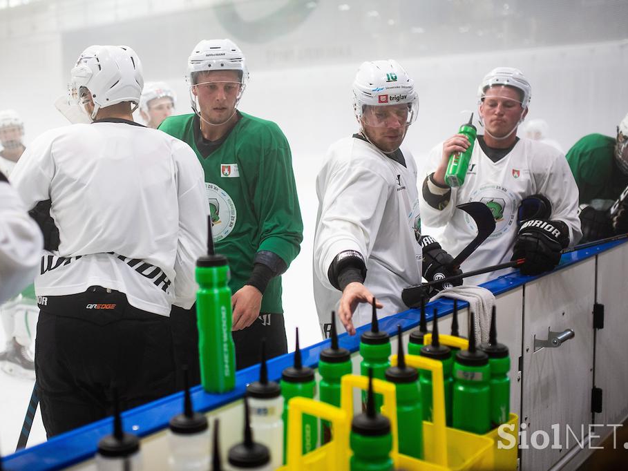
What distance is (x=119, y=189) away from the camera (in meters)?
1.45

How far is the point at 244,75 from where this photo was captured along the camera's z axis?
2.10 metres

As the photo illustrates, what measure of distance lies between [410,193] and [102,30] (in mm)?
5766

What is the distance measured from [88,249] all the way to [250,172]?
75cm

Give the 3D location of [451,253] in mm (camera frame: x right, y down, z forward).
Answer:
(557, 74, 2561)

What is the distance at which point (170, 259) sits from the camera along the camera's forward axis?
153cm

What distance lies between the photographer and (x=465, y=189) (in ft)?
8.32

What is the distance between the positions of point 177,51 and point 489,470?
6.20m

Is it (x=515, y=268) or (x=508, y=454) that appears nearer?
(x=508, y=454)

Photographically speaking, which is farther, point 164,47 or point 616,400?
point 164,47

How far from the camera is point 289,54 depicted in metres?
6.23

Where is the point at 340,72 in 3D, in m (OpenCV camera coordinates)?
(0.25, -1.57, 6.09)

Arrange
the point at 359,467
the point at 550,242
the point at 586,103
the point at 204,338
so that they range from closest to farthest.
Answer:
the point at 359,467 < the point at 204,338 < the point at 550,242 < the point at 586,103

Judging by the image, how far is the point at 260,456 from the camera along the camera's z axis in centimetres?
70

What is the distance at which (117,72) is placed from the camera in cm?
157

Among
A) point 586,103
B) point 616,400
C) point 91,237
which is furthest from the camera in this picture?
point 586,103

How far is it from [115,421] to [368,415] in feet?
1.01

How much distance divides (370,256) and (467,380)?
0.81 metres

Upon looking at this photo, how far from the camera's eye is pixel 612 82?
5.29 metres

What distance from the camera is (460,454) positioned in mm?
1057

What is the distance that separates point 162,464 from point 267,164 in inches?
52.7

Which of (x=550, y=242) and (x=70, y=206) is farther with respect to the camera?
(x=550, y=242)

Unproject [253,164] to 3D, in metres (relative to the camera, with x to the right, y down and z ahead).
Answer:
(-0.20, -0.23, 2.08)
